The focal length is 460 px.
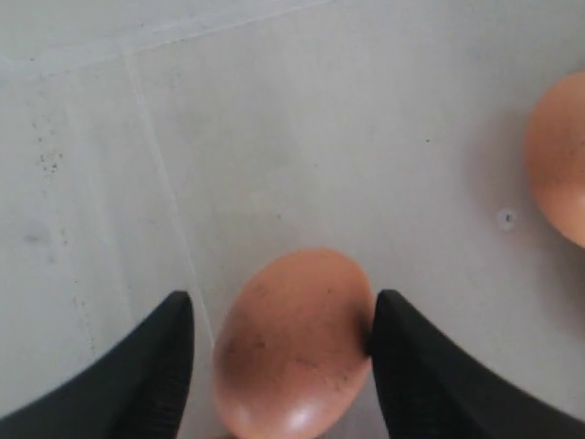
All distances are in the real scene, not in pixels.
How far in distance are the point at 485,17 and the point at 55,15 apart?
16.1cm

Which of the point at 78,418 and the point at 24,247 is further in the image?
the point at 24,247

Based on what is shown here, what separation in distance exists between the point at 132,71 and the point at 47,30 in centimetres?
3.3

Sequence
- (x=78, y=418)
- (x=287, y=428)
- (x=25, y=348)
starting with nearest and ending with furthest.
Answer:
(x=78, y=418)
(x=287, y=428)
(x=25, y=348)

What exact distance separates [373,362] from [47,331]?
0.363 ft

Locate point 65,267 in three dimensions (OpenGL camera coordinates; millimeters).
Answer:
(-78, -16, -161)

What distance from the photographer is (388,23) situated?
0.176m

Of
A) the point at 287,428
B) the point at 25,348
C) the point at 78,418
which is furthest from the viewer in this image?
the point at 25,348

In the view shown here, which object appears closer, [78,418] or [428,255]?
[78,418]

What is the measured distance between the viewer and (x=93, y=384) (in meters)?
0.076

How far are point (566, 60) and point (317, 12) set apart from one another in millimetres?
98

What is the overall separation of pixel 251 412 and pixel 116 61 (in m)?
0.129

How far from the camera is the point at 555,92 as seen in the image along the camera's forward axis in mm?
141

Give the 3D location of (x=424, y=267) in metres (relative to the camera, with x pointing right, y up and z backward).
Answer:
(0.048, -0.017, -0.170)

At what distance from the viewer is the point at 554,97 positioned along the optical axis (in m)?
0.140

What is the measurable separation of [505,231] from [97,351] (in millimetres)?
150

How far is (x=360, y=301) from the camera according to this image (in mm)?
126

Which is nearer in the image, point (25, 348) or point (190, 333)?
point (190, 333)

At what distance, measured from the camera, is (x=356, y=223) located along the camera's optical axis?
0.556ft

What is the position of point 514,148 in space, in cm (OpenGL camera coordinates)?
(8.3, 2.7, -17.6)

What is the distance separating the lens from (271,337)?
114 millimetres

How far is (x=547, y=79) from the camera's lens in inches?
7.02

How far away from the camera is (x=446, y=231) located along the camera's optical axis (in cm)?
17.1
